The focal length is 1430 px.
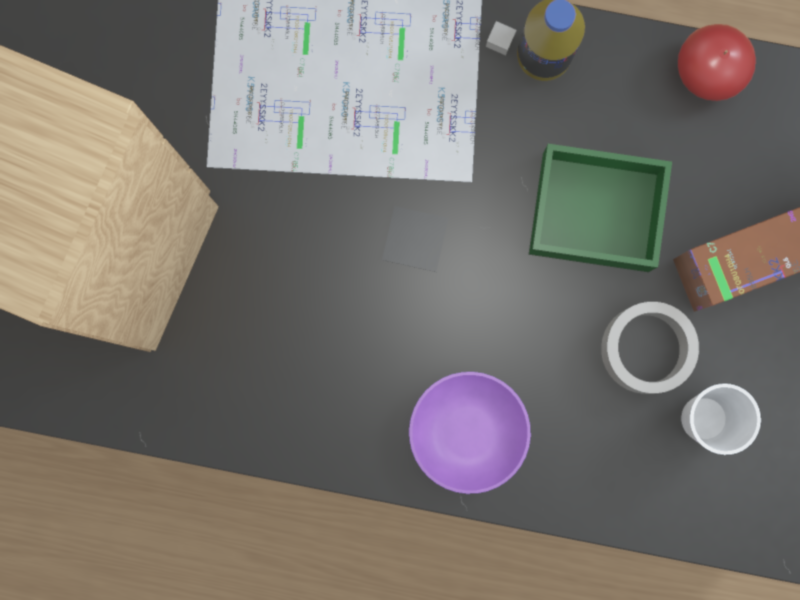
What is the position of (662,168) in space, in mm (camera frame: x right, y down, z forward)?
(286, -143, 1553)

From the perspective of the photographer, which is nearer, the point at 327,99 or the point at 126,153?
the point at 126,153

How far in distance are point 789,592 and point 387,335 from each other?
1.11m

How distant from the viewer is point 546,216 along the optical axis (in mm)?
1591

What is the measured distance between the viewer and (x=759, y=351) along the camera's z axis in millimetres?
1583

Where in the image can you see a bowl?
(469, 432)

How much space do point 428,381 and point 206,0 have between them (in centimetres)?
49.8

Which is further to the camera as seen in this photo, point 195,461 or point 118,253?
point 195,461

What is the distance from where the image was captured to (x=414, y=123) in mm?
1602

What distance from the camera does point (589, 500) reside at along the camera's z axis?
1.57 metres

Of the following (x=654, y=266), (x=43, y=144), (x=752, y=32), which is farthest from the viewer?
(x=752, y=32)

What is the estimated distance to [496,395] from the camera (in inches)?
61.58

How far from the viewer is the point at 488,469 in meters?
1.56

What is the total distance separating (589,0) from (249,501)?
1.03m

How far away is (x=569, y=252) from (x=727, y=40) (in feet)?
0.93

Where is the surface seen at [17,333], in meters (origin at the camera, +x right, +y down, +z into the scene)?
(-0.425, 0.037, 1.584)

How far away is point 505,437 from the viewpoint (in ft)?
5.14

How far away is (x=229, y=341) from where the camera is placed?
1.58 meters
